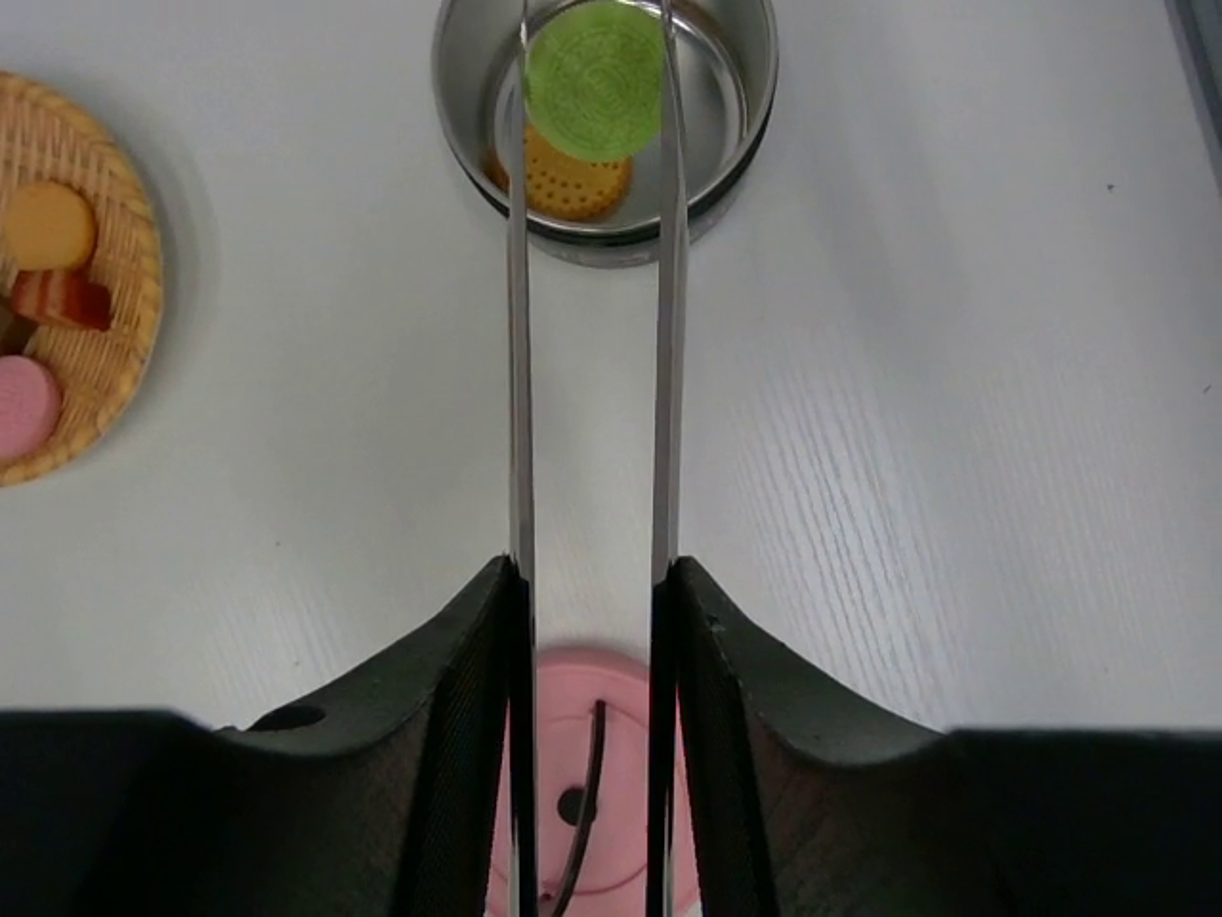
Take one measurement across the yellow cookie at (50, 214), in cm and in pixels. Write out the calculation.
True span ~ 3.6 cm
Opposite edges: (50, 182), (50, 268)
Apparent span = 268 - 182 = 86 px
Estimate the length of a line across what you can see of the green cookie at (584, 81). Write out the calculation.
True span ~ 3.7 cm
Opposite edges: (527, 81), (661, 81)
Apparent span = 661 - 527 = 134 px
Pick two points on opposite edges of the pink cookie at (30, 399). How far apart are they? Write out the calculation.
True span ~ 4.0 cm
Opposite edges: (30, 360), (30, 451)
Apparent span = 451 - 360 = 91 px
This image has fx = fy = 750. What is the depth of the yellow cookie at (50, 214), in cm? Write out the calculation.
Distance from the camera = focal length * true span / apparent span = 750 * 3.6 / 86 = 31.4 cm
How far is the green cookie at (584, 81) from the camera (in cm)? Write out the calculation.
Distance from the camera = focal length * true span / apparent span = 750 * 3.7 / 134 = 20.7 cm
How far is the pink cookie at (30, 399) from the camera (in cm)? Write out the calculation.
Distance from the camera = focal length * true span / apparent span = 750 * 4.0 / 91 = 33.0 cm
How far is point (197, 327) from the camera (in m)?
0.33
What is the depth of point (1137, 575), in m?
0.30
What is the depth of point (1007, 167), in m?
0.30
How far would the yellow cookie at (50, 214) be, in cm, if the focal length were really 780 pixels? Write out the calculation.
Distance from the camera = focal length * true span / apparent span = 780 * 3.6 / 86 = 32.7 cm
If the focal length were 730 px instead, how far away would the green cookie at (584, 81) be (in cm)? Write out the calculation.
Distance from the camera = focal length * true span / apparent span = 730 * 3.7 / 134 = 20.2 cm
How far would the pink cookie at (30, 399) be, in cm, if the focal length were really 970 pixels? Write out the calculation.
Distance from the camera = focal length * true span / apparent span = 970 * 4.0 / 91 = 42.6 cm
